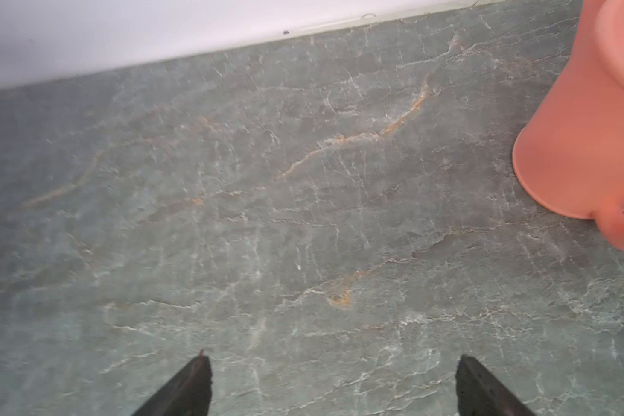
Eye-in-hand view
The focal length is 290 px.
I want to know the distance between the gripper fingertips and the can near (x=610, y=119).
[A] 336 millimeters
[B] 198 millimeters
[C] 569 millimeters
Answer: B
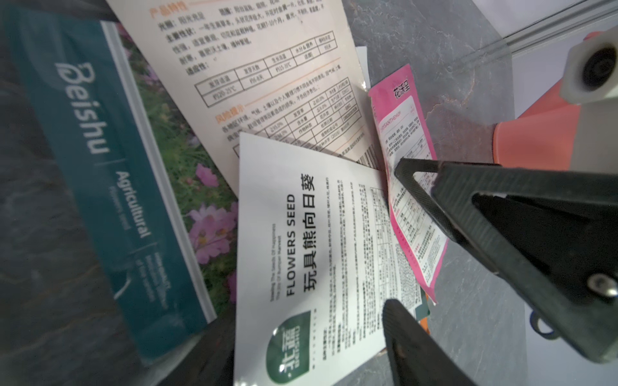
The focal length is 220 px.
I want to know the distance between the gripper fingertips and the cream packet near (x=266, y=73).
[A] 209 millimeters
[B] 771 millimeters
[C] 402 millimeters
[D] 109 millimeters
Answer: D
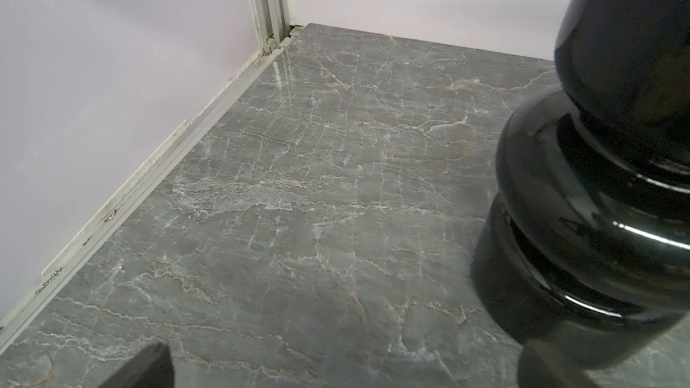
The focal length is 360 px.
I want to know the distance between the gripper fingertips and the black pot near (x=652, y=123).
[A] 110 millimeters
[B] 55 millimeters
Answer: A
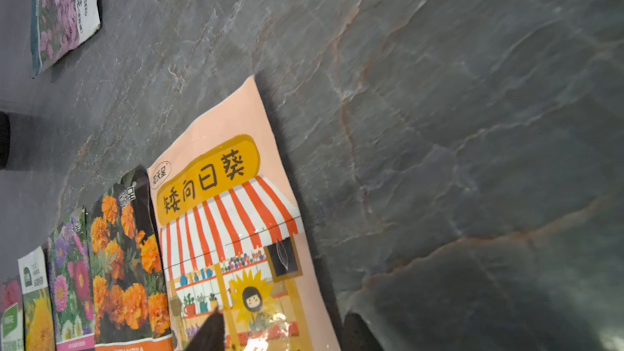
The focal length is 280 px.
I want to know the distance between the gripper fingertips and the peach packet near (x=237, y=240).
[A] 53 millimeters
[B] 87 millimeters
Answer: A
